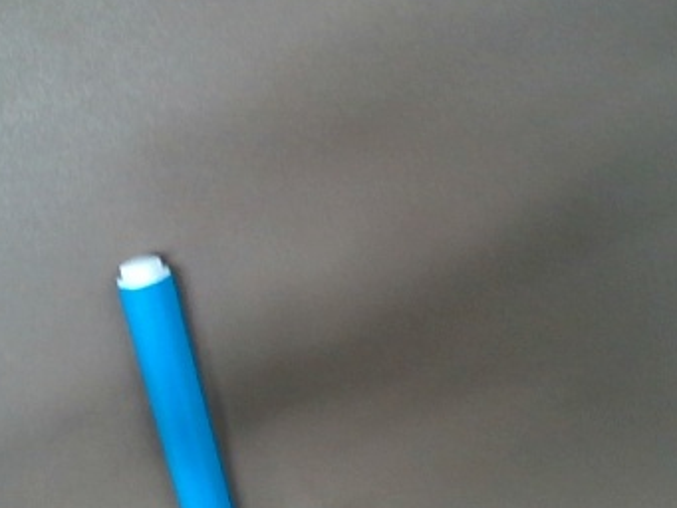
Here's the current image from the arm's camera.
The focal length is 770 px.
The camera is separated from the point at (670, 449) by 253 mm.
Looking through the camera, the point at (409, 256) is about 232 mm away.
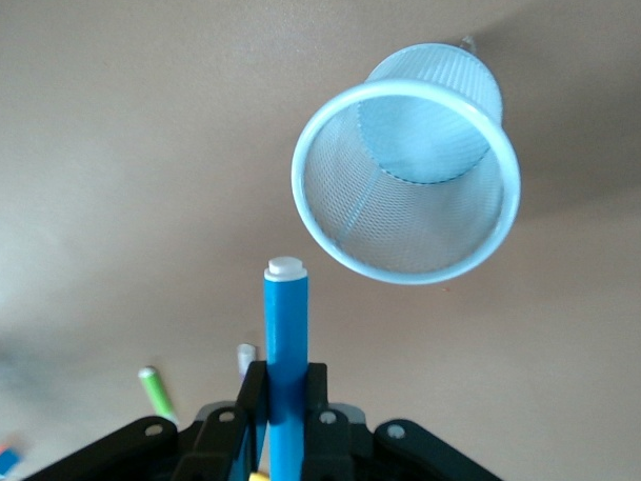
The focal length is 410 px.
The camera is separated from the point at (399, 67) by 170 mm.
Looking through the camera, the point at (624, 369) is about 283 mm away.
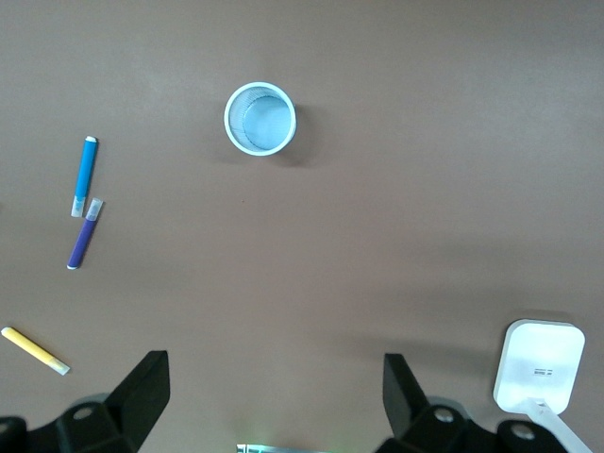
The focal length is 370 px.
The camera is separated from the point at (385, 349) by 626 mm.
Looking through the camera, the point at (108, 435) is about 98 mm away.
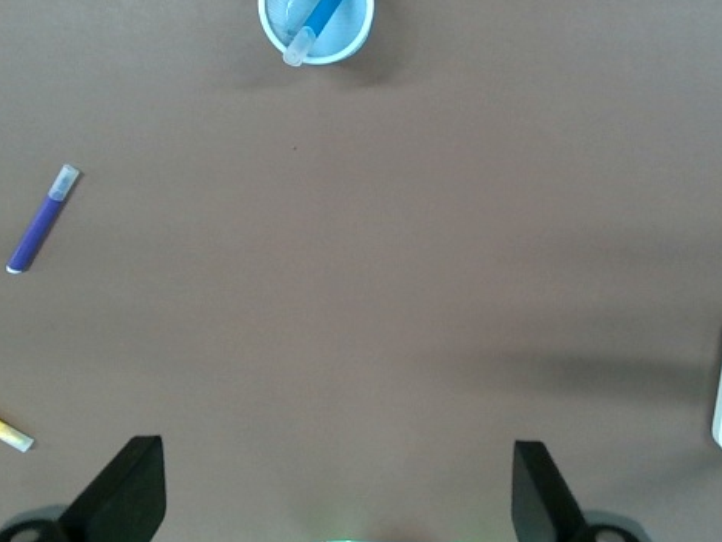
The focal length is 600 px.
The camera is separated from the point at (96, 399) by 684 mm.
Looking through the camera, the point at (105, 518) is about 122 mm away.
